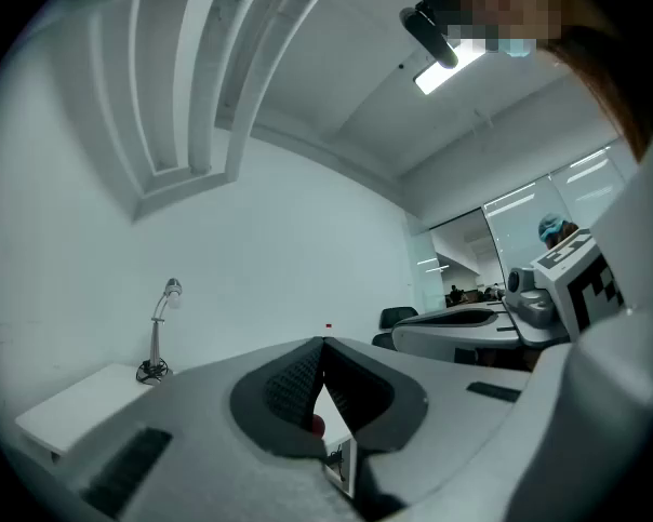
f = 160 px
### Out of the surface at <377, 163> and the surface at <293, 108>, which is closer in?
The surface at <293, 108>

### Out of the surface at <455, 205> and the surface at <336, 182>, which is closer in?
The surface at <336, 182>

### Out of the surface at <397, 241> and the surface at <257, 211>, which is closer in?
The surface at <257, 211>

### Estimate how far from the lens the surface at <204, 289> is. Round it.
0.7 metres

